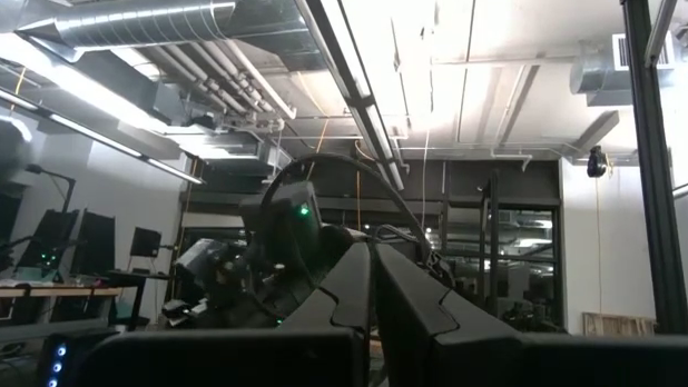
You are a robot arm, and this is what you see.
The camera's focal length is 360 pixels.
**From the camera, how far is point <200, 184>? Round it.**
5.1 metres

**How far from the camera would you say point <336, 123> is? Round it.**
4.2 metres

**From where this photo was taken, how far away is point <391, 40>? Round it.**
2.6 metres

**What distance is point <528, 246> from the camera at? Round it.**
4.3 metres

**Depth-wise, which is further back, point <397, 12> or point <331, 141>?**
point <331, 141>

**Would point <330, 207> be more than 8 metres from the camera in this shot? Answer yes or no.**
no

